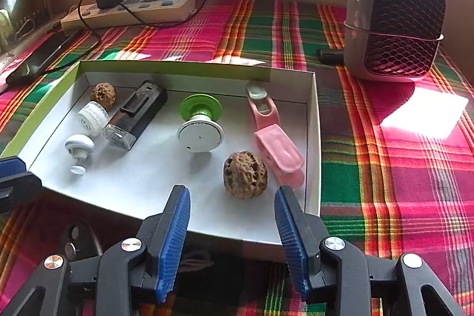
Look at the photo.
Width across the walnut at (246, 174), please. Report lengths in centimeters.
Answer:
Approx. 2.8 centimeters
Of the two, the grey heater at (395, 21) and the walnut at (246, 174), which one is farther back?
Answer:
The grey heater
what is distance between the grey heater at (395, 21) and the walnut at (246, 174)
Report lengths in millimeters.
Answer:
Approx. 200 millimeters
